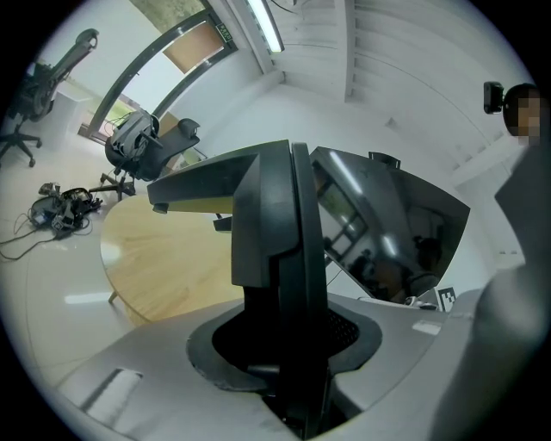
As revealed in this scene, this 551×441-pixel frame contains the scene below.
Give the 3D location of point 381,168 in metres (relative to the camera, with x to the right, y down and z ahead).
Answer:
(0.659, -0.334, 0.656)

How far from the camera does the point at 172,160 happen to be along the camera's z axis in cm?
155.1

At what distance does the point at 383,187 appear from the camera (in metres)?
0.62

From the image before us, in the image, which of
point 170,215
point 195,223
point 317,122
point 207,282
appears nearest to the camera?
point 207,282

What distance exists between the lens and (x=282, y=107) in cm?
147.1

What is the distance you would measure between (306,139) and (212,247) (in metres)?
1.45

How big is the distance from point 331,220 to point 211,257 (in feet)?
2.14

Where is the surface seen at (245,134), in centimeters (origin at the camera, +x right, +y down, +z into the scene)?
(-42.9, -118.4, 155.8)

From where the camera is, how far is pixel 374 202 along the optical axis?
2.056 feet

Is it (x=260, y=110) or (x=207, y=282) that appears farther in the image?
(x=260, y=110)

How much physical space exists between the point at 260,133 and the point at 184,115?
4.054 feet

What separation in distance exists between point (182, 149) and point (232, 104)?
1242 mm

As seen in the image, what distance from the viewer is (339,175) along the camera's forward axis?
0.82 m

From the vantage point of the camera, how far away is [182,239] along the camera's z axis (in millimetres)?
378

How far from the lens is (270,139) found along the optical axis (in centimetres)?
143.3

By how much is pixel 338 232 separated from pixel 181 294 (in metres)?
0.73

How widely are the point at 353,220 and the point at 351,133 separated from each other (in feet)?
3.82

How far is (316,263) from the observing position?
6.4 cm

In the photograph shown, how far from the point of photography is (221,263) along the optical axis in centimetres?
44.5

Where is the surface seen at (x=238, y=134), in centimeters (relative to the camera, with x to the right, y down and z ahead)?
(-54.0, -122.1, 159.4)

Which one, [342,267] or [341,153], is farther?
[341,153]

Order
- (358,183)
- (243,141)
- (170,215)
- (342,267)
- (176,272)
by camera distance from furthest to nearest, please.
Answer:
(243,141)
(358,183)
(342,267)
(170,215)
(176,272)

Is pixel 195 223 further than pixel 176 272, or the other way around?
pixel 195 223
